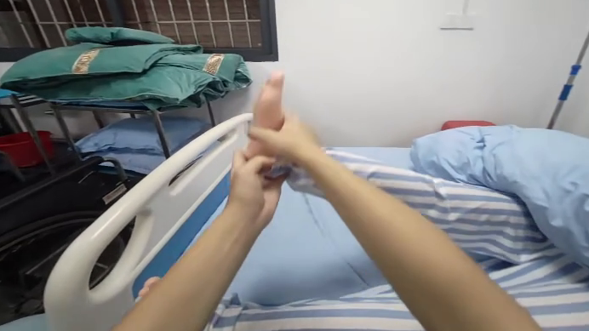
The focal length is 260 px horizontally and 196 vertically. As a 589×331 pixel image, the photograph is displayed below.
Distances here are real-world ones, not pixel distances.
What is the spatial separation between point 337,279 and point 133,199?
16.68 inches

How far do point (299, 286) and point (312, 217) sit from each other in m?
0.18

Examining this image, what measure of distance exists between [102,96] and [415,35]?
3.484 ft

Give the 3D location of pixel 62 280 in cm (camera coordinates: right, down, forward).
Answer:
(-28.1, 17.6, 42.7)

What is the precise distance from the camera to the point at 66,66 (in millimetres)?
722

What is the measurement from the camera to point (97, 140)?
1.07m

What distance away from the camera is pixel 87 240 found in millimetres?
439

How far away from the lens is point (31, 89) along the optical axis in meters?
0.82

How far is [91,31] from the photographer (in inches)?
26.64

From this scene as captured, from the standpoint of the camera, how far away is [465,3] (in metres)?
0.65

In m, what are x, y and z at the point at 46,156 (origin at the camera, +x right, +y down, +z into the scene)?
(-0.832, -0.060, 1.024)

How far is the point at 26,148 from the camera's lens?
4.006 feet

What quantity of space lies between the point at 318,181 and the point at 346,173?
0.142 feet

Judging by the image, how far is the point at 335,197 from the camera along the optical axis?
354 millimetres

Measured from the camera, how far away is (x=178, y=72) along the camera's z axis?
77.4cm

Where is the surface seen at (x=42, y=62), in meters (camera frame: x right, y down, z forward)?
(-0.683, -0.374, 0.734)

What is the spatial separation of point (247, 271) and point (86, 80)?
0.81 metres
